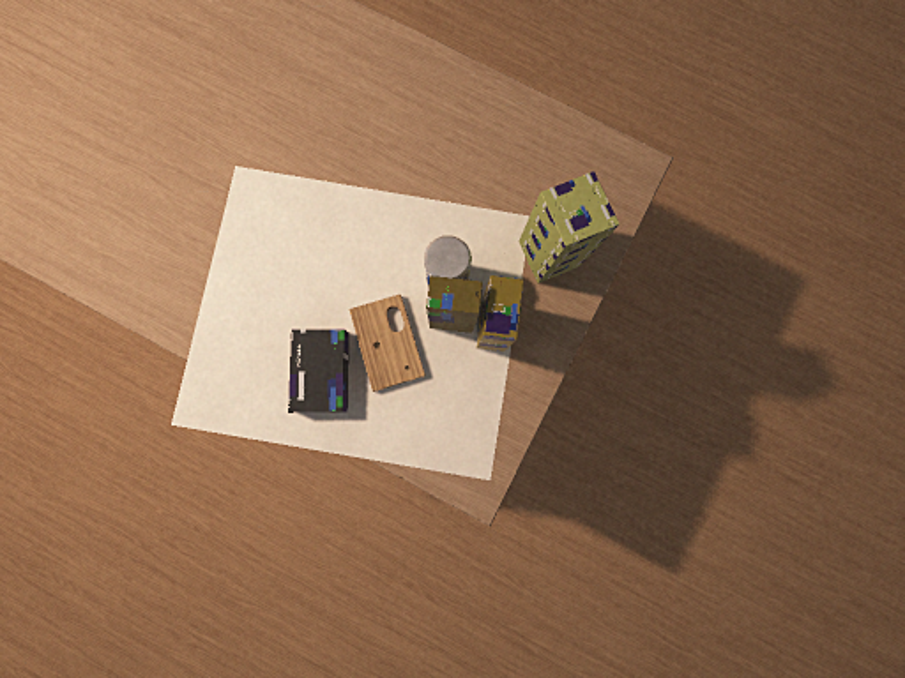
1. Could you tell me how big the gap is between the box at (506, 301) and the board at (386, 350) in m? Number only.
0.090
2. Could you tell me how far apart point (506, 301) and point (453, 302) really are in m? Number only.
0.073
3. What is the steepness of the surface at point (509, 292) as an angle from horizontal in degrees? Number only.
0
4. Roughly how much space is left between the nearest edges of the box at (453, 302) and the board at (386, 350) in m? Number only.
0.029
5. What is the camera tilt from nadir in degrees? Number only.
8
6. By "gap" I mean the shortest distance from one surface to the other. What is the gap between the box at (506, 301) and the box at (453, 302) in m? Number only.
0.010
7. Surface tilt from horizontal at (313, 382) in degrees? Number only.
0
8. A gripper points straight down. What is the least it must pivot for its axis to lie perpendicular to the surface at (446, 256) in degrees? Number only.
0
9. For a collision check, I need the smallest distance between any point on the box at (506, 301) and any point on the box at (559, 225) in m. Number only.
0.056
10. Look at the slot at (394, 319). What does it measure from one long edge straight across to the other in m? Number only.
0.023
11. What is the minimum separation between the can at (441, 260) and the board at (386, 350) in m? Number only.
0.045
